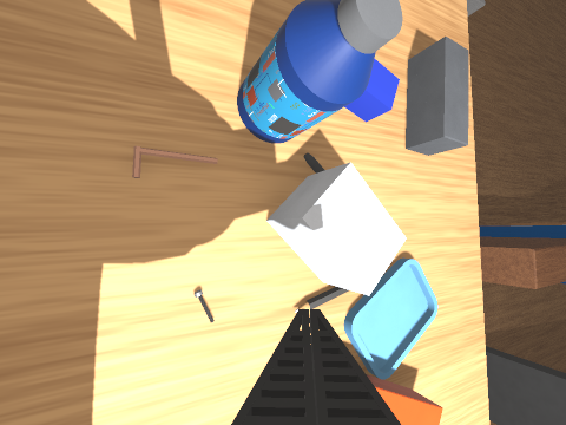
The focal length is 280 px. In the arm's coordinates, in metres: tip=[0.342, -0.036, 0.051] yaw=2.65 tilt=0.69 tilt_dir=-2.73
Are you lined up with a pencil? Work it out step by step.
Pencil: pixel (322, 298)
Where the gripper would land, going straight down: (241, 280)
Error right in the image: about 0.071 m
Error up in the image: about -0.018 m
Image right, in the arm's axes = (cos(yaw), sin(yaw)) = (cos(2.65), sin(2.65)) = (-0.882, 0.472)
Image up, in the arm's axes = (-sin(yaw), cos(yaw)) = (-0.472, -0.882)
Move = error right * image right + error up * image up = 0.071 * (-0.882, 0.472) + (-0.018) * (-0.472, -0.882) = (-0.054, 0.049) m
Target = tip + move = (0.342, -0.036) + (-0.054, 0.049) = (0.288, 0.013) m
Distance to move = sqrt((-0.054)^2 + 0.049^2) = 0.073 m
Lined up (within 0.02 m)? 0.073 >= 0.02, so no
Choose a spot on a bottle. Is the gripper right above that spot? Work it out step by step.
Bottle: pixel (315, 65)
Where the gripper would land, going straight down: (241, 280)
Error right in the image: about 0.004 m
Error up in the image: about 0.127 m
Image right, in the arm's axes = (cos(yaw), sin(yaw)) = (cos(2.65), sin(2.65)) = (-0.882, 0.472)
Image up, in the arm's axes = (-sin(yaw), cos(yaw)) = (-0.472, -0.882)
Move = error right * image right + error up * image up = 0.004 * (-0.882, 0.472) + 0.127 * (-0.472, -0.882) = (-0.063, -0.110) m
Target = tip + move = (0.342, -0.036) + (-0.063, -0.110) = (0.279, -0.146) m
Distance to move = sqrt((-0.063)^2 + (-0.110)^2) = 0.127 m
Lined up (within 0.02 m)? 0.127 >= 0.02, so no
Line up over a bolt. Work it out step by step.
Bolt: pixel (204, 305)
Where the gripper would land, going straight down: (241, 280)
Error right in the image: about -0.028 m
Error up in the image: about -0.015 m
Image right, in the arm's axes = (cos(yaw), sin(yaw)) = (cos(2.65), sin(2.65)) = (-0.882, 0.472)
Image up, in the arm's axes = (-sin(yaw), cos(yaw)) = (-0.472, -0.882)
Move = error right * image right + error up * image up = -0.028 * (-0.882, 0.472) + (-0.015) * (-0.472, -0.882) = (0.032, 0.000) m
Target = tip + move = (0.342, -0.036) + (0.032, 0.000) = (0.374, -0.036) m
Distance to move = sqrt(0.032^2 + 0.000^2) = 0.032 m
Lined up already (within 0.02 m)? 0.032 >= 0.02, so no
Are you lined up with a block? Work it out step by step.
Block: pixel (340, 229)
Where the gripper would land, going straight down: (241, 280)
Error right in the image: about 0.049 m
Error up in the image: about 0.041 m
Image right, in the arm's axes = (cos(yaw), sin(yaw)) = (cos(2.65), sin(2.65)) = (-0.882, 0.472)
Image up, in the arm's axes = (-sin(yaw), cos(yaw)) = (-0.472, -0.882)
Move = error right * image right + error up * image up = 0.049 * (-0.882, 0.472) + 0.041 * (-0.472, -0.882) = (-0.063, -0.013) m
Target = tip + move = (0.342, -0.036) + (-0.063, -0.013) = (0.279, -0.049) m
Distance to move = sqrt((-0.063)^2 + (-0.013)^2) = 0.064 m
Lined up (within 0.02 m)? 0.064 >= 0.02, so no
